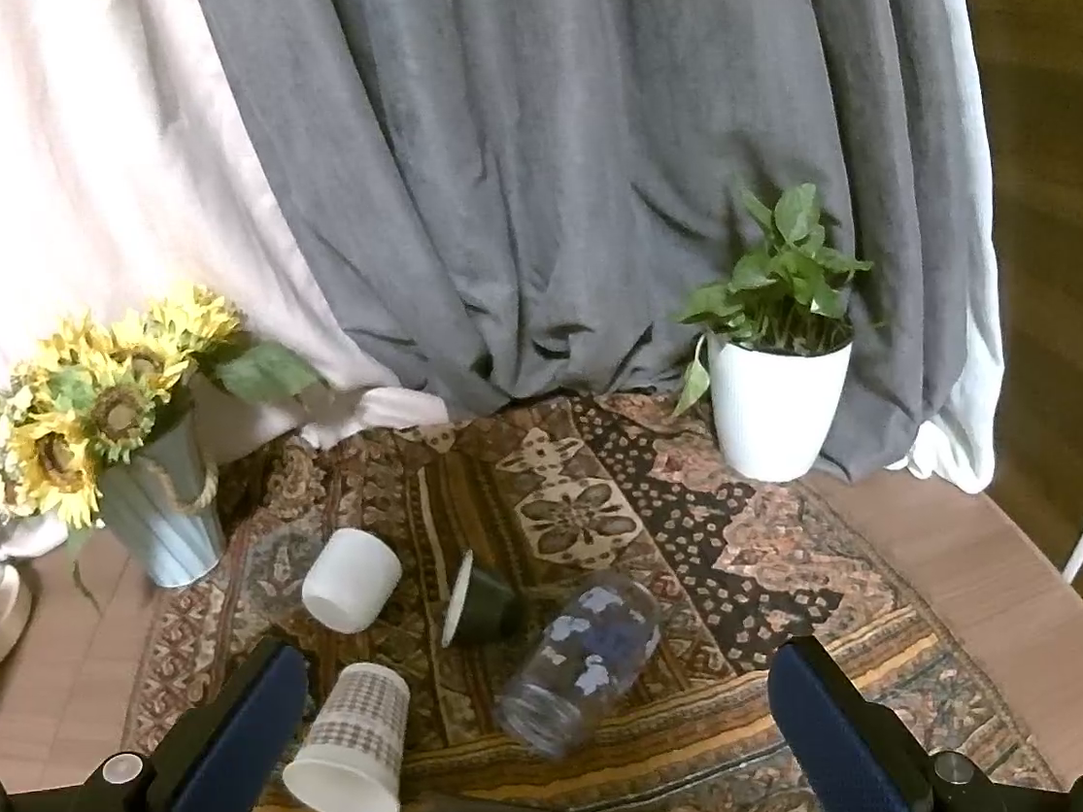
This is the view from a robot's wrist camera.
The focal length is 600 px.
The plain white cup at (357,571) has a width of 6.5 cm.
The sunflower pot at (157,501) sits 45.9 cm from the camera.
